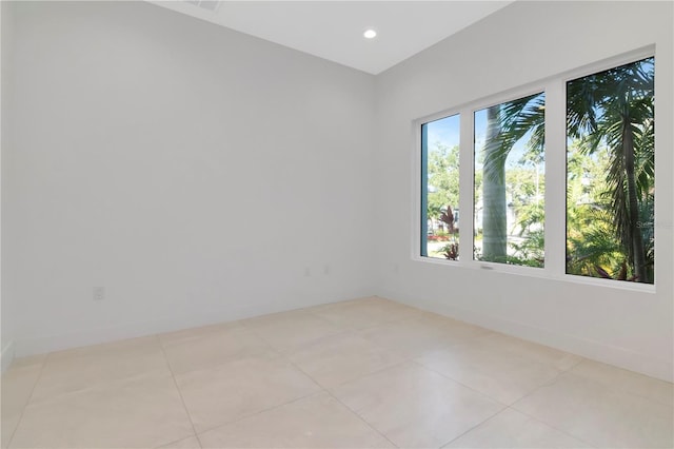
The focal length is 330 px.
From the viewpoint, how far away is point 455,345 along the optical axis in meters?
2.88

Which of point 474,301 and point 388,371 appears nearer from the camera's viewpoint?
point 388,371

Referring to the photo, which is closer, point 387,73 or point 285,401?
point 285,401

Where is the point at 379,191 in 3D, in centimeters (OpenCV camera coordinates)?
(61, -47, 469)

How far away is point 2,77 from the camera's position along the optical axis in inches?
95.9

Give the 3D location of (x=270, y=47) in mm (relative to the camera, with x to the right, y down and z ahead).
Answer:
(-781, -2061, 3852)

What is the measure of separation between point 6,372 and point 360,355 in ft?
8.53

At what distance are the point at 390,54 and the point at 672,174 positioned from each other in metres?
3.04

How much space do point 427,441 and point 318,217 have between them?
2.94 metres

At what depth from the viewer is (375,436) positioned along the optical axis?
5.50 ft

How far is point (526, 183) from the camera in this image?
3.17m

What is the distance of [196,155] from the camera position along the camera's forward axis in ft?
11.2

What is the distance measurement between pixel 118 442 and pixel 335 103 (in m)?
3.99

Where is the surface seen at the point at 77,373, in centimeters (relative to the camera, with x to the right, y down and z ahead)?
(-188, 108, 238)

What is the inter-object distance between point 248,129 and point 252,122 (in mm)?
93

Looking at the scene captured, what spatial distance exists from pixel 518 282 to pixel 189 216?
10.8ft

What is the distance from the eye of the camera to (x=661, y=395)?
80.7 inches

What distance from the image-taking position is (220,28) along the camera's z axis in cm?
354

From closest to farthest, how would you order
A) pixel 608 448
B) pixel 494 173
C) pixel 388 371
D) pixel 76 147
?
1. pixel 608 448
2. pixel 388 371
3. pixel 76 147
4. pixel 494 173

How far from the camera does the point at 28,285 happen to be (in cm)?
271

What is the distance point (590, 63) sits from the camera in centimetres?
263

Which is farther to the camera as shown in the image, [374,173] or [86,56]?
[374,173]

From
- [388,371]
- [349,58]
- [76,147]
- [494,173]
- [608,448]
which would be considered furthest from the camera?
[349,58]
